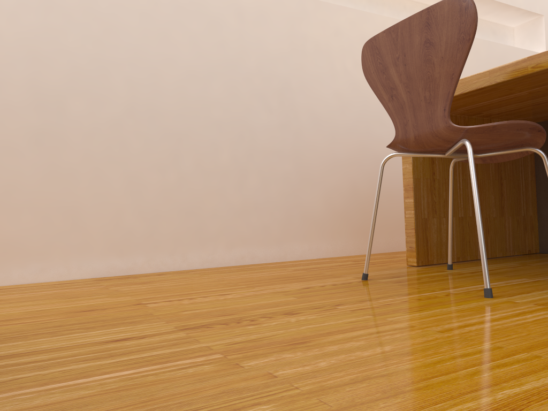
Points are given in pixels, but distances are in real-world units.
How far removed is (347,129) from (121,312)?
156 centimetres

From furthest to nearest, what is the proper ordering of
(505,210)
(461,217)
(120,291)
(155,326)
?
(505,210)
(461,217)
(120,291)
(155,326)

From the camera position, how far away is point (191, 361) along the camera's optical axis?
635mm

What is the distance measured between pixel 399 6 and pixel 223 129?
152cm

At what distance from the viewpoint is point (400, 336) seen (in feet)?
2.37

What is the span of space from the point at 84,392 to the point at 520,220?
1.91 m

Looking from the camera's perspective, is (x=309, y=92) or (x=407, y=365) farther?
(x=309, y=92)

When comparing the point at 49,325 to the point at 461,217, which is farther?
the point at 461,217

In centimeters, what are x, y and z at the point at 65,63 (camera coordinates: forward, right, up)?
(167, -74, 50)

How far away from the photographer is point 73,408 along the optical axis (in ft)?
1.59

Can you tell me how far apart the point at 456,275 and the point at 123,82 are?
4.40ft

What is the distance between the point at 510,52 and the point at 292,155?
1.76m

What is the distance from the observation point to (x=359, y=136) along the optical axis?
232 centimetres

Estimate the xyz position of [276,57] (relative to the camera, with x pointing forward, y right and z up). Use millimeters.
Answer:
(2105, 13, 656)

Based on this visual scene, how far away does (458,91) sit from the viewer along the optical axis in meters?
1.50

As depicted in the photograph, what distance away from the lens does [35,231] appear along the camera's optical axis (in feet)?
5.27

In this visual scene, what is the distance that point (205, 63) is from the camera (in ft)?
6.35

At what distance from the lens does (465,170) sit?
71.5 inches

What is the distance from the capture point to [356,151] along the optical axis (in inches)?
90.7

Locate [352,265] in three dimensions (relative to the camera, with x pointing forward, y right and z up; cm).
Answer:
(182, 30, -23)

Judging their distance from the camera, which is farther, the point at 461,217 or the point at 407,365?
the point at 461,217

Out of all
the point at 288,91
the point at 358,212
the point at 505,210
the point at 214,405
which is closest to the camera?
the point at 214,405

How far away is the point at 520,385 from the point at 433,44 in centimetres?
88
